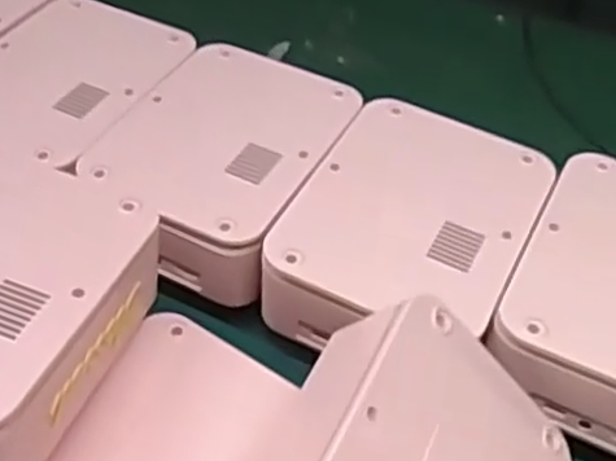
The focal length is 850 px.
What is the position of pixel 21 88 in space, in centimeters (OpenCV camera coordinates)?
(-14.4, -7.2, 42.5)

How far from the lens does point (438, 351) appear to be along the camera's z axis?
1.005 feet

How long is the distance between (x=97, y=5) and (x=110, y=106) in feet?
0.307

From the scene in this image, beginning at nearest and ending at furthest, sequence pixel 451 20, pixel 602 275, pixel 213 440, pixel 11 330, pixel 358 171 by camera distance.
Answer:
pixel 11 330
pixel 213 440
pixel 602 275
pixel 358 171
pixel 451 20

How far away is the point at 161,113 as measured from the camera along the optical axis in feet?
1.386

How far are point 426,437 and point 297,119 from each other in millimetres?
185

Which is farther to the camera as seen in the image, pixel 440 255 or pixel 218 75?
pixel 218 75

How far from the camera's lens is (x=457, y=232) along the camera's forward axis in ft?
1.219

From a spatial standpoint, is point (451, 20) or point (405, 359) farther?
point (451, 20)

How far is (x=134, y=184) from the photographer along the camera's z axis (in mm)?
379

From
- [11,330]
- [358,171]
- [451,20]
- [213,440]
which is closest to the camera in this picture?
[11,330]

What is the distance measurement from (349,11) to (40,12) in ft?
0.659

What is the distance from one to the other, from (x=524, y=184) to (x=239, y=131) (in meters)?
0.136

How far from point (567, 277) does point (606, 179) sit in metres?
0.067

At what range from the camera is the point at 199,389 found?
1.106 feet

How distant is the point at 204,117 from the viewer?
42.0cm

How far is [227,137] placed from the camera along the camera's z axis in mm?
408

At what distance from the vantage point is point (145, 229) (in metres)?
0.330

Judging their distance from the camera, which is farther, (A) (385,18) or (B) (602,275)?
(A) (385,18)

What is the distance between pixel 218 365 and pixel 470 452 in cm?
10.5

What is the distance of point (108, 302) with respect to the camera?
307mm

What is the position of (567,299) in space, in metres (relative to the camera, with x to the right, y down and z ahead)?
(0.104, 0.028, 0.345)

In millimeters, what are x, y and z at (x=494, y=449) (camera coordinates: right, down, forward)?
(67, 79, 309)
